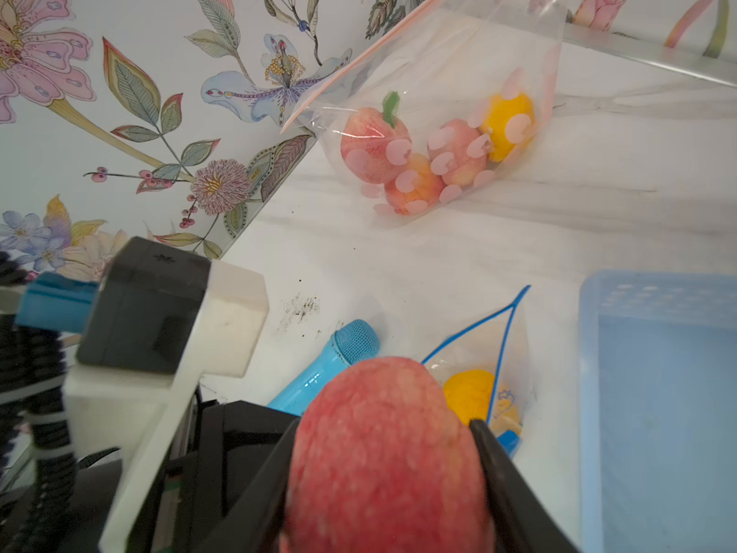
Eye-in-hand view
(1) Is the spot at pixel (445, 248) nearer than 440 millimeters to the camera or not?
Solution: Yes
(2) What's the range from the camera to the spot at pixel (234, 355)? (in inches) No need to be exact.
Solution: 4
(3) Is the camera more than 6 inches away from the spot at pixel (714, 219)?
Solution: Yes
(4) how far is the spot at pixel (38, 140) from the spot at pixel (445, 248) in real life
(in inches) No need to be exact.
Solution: 18
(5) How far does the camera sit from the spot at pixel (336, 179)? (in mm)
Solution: 440
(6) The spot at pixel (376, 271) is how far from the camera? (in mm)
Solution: 371
